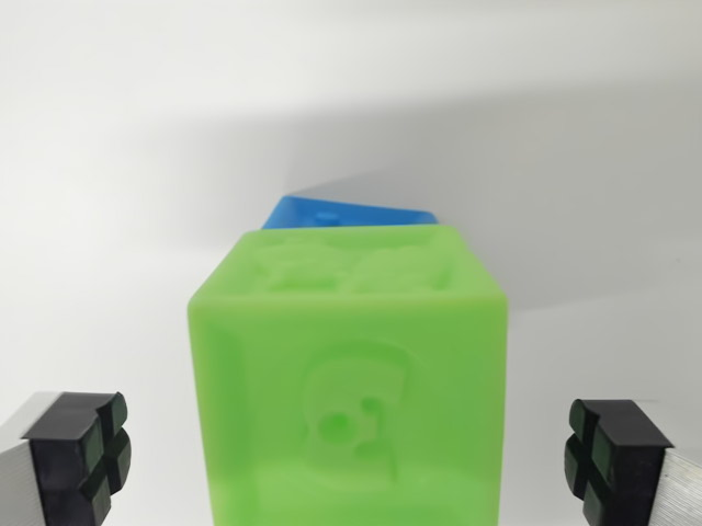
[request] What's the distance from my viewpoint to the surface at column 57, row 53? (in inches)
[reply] about 7.1 inches
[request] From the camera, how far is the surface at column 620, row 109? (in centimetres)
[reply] about 18.6 centimetres
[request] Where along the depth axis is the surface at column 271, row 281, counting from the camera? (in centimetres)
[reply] about 10.6 centimetres
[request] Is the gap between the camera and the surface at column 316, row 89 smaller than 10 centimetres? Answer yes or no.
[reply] no
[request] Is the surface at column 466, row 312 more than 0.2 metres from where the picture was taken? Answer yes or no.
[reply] no
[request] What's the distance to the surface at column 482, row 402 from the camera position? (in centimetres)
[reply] about 10.3 centimetres
